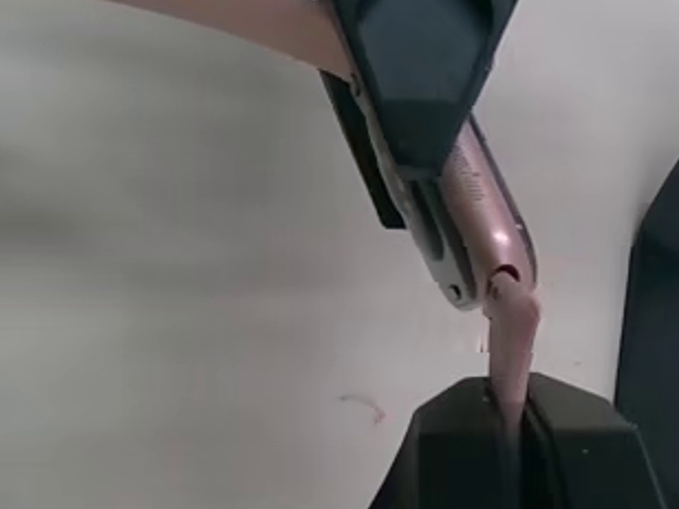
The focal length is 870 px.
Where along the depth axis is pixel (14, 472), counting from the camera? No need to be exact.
Approximately 0.14 m
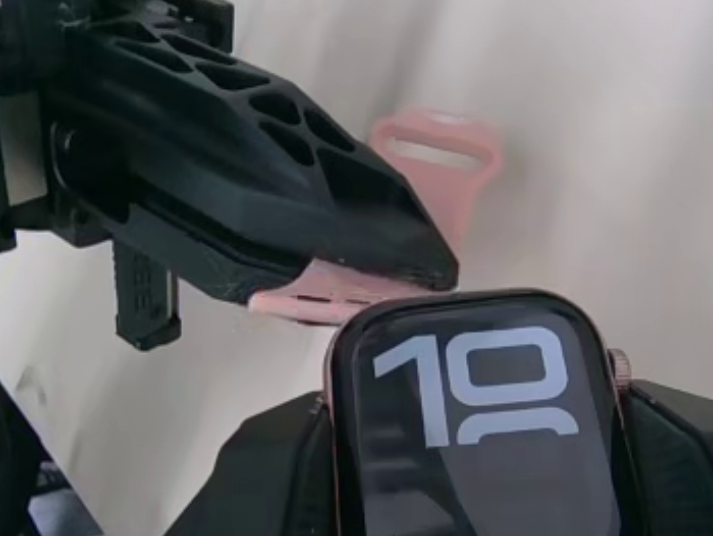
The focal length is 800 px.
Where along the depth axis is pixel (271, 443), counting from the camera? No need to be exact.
Approximately 0.08 m
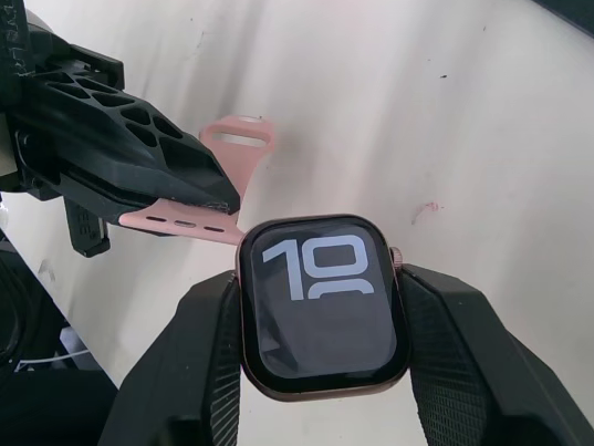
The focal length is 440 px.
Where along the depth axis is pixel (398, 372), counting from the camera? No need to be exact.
Approximately 0.09 m
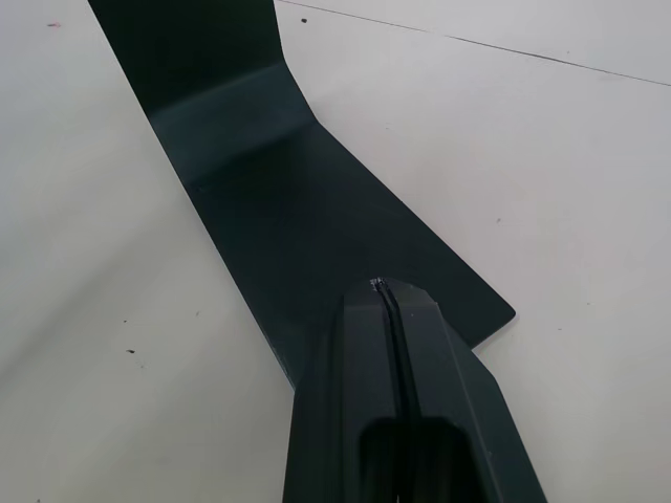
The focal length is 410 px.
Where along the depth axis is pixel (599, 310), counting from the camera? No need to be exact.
Approximately 0.10 m
